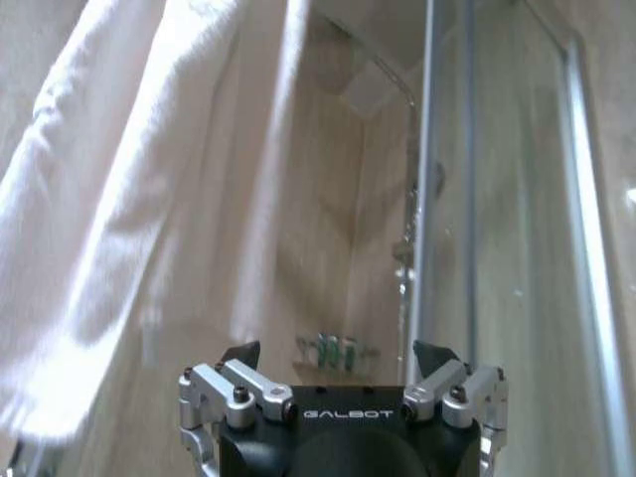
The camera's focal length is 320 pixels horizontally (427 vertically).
> Which one's nearer, the spot at pixel (45, 371) or the spot at pixel (553, 320)?
The spot at pixel (45, 371)
> Tell me how far into the scene the spot at pixel (374, 292) sits, measured from the camera.
122.4 cm
> How far is the spot at pixel (329, 236) away from the spot at pixel (189, 239)?
106.7 cm
